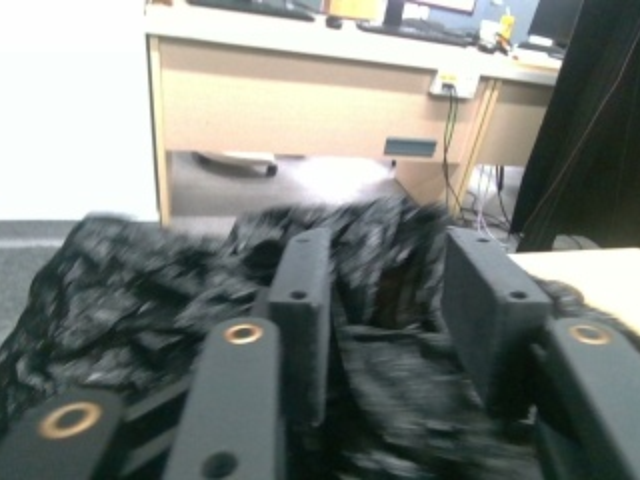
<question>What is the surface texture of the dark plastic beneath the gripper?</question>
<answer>Wrinkled and shiny</answer>
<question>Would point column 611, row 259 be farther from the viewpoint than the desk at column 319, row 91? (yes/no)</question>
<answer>No.</answer>
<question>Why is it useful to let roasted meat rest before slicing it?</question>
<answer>Resting helps the meat hold on to more of its juices when cut.</answer>
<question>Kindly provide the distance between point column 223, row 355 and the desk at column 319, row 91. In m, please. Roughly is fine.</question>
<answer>I get 1.4 metres.</answer>
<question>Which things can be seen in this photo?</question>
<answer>Gripper fingers, black plastic, desk, cables, dark curtain-like panel</answer>
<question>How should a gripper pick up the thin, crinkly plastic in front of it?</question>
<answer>Pinch a gathered fold gently and lift slowly so it doesn't tear or snag.</answer>
